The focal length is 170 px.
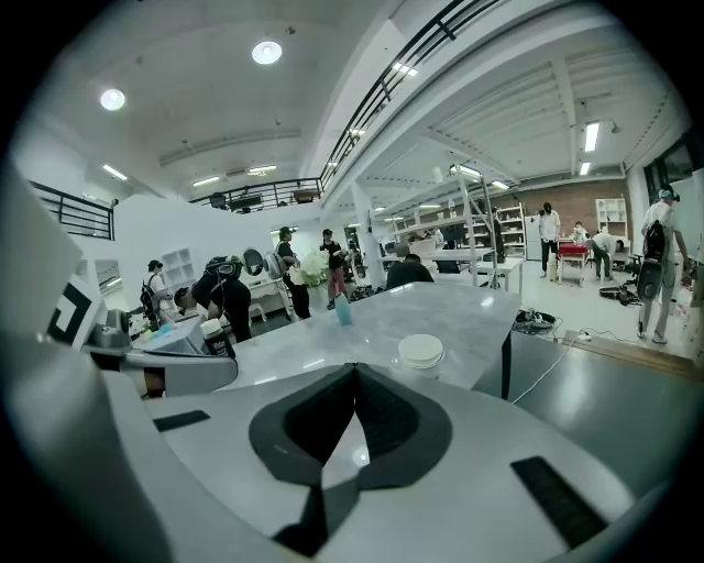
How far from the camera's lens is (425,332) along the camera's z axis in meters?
0.469

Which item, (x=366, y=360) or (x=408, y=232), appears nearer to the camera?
(x=366, y=360)

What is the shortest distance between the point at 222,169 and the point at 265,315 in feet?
14.769

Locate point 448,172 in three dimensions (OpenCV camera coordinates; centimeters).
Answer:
(219.5, -264.7, 323.3)

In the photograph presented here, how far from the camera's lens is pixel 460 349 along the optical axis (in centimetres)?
35.8

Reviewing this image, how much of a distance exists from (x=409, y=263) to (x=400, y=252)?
3.848 ft

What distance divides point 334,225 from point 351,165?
2.678 m

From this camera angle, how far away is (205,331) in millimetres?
450

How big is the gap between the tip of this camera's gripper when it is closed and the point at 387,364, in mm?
316

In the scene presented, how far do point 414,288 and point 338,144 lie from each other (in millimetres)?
4247

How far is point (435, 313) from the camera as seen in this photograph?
56.9cm

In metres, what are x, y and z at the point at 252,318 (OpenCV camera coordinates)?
(-2.230, 0.763, 3.204)

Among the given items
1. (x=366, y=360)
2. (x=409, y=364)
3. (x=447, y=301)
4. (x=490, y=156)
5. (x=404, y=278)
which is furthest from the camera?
(x=490, y=156)

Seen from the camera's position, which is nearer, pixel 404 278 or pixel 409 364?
pixel 409 364

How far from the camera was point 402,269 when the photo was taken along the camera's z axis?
1538mm

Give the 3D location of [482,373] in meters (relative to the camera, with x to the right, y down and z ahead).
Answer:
(0.257, 0.184, 0.265)

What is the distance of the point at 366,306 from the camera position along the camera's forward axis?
0.799 metres

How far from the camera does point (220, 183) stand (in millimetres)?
3712

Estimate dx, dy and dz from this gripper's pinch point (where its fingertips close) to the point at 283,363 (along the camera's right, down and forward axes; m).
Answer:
(-0.214, 0.192, 0.347)

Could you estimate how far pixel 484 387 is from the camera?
0.233 meters

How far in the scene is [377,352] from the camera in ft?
1.414

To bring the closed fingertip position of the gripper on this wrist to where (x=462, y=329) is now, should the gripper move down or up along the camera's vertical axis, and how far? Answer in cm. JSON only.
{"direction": "down", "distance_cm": 8.4}

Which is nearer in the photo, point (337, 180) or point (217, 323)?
point (217, 323)

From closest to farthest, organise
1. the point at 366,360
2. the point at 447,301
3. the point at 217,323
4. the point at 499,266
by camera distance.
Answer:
the point at 366,360
the point at 217,323
the point at 447,301
the point at 499,266

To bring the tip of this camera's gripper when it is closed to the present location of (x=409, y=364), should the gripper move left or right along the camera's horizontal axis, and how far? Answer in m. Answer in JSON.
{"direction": "right", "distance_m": 0.093}

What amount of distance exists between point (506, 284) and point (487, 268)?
0.333 metres

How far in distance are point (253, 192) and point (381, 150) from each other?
3.787m
